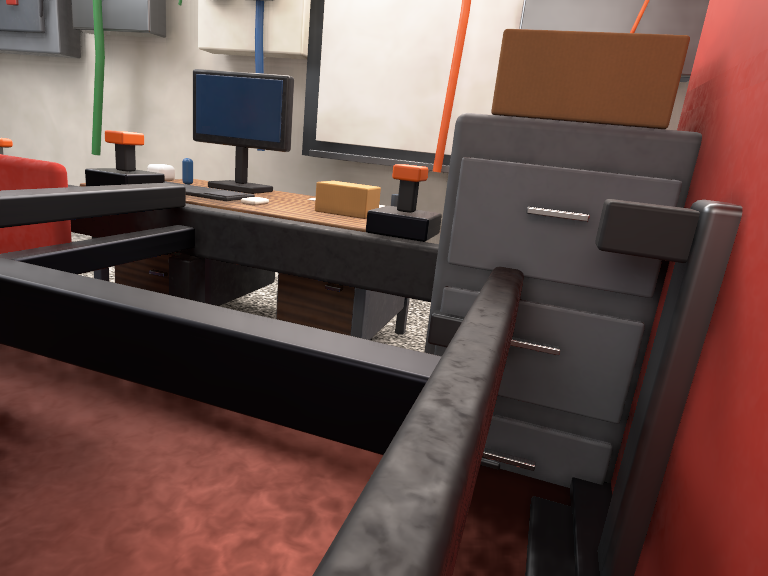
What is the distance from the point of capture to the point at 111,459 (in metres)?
1.425

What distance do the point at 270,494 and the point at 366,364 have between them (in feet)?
2.616

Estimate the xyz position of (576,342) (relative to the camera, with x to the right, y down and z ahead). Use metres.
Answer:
(0.544, 0.154, 1.412)

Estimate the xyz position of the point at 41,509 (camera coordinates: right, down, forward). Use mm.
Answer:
(-837, 541, 1220)

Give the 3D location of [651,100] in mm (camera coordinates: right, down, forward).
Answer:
(675, -473, 1260)

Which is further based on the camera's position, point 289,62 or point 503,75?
point 289,62

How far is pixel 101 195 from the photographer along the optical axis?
150.3cm

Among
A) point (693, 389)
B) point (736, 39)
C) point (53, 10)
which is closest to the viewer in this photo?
point (693, 389)

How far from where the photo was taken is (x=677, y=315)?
96.3 centimetres

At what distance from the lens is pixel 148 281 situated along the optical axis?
108.58 inches

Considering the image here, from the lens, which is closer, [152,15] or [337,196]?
[337,196]

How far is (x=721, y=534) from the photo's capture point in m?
0.734

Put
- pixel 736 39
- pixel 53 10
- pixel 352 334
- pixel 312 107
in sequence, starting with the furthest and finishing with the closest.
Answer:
pixel 53 10 > pixel 312 107 > pixel 352 334 > pixel 736 39

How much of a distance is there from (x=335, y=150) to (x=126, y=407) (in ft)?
8.516

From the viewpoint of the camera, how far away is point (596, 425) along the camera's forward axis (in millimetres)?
1468

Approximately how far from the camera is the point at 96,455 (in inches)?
56.48

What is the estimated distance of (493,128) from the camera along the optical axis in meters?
1.370

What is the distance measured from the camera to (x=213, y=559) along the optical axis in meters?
1.131

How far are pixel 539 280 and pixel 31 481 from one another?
4.823 feet

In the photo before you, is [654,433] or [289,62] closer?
[654,433]

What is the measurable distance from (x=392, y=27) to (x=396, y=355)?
3247mm

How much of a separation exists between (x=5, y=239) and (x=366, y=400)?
1.574 meters

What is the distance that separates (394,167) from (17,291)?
3.691 ft
